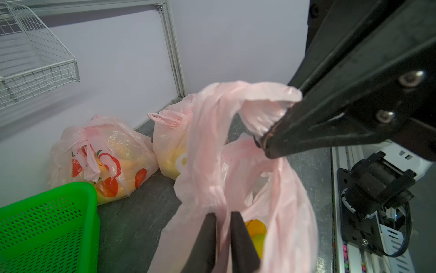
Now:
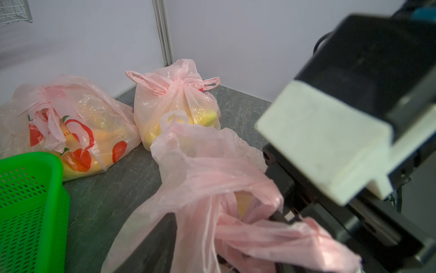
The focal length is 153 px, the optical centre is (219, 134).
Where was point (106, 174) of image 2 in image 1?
[129, 199]
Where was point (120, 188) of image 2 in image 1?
[141, 211]
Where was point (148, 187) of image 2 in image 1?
[165, 209]
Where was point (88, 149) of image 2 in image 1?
[116, 178]
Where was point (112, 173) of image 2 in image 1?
[134, 198]
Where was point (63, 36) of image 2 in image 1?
[97, 84]
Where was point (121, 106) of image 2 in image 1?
[142, 138]
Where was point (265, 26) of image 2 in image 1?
[264, 57]
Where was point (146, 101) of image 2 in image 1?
[163, 133]
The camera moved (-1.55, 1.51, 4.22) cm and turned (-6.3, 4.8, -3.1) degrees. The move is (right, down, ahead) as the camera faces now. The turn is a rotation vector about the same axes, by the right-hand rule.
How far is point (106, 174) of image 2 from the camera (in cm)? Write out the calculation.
Match in image 1: (129, 199)
Lens distortion: small, but non-square pixels can throw off triangulation
Estimated depth ≈ 36.3 cm
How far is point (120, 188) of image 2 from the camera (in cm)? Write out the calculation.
Match in image 1: (141, 211)
Lens distortion: small, but non-square pixels can throw off triangulation
Estimated depth ≈ 34.5 cm
